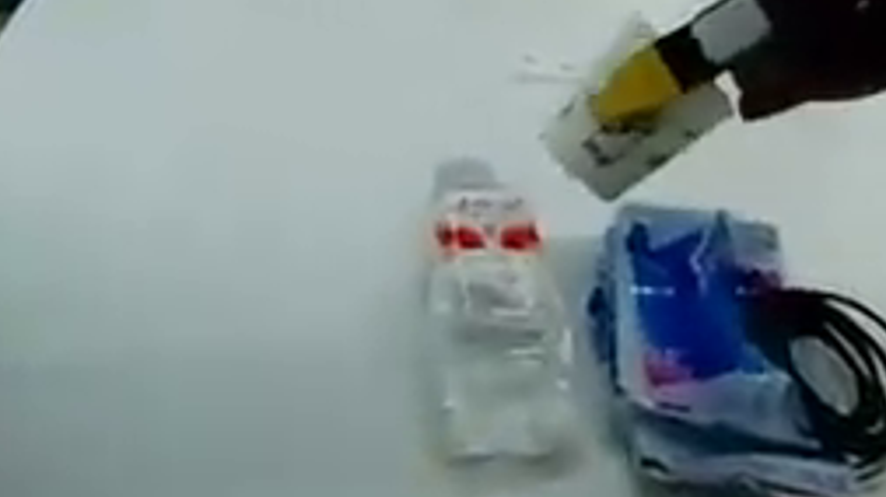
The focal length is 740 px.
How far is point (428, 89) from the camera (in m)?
0.566
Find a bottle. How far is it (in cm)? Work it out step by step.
Location: (495, 313)
Edge pixels: (425, 315), (561, 304)
Apparent size = √((561 − 425)² + (315 − 304)²) = 136 px
True size ≈ 5.9 cm
Depth = focal length × true size ÷ apparent size = 740 × 5.9 ÷ 136 = 32.1 cm
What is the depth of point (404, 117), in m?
0.517
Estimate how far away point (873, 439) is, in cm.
32.6
